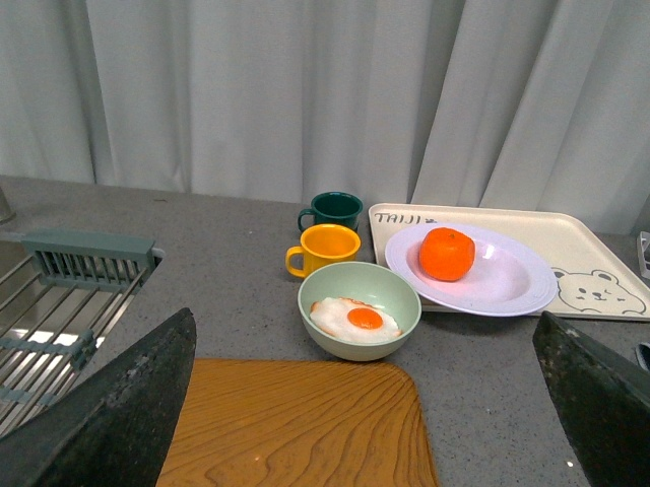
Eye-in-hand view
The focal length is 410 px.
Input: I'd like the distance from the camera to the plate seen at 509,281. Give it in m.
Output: 0.572 m
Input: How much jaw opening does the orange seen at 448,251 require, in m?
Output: 0.071 m
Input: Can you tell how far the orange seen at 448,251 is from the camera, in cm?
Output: 53.6 cm
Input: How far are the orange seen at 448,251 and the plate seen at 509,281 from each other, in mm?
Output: 113 mm
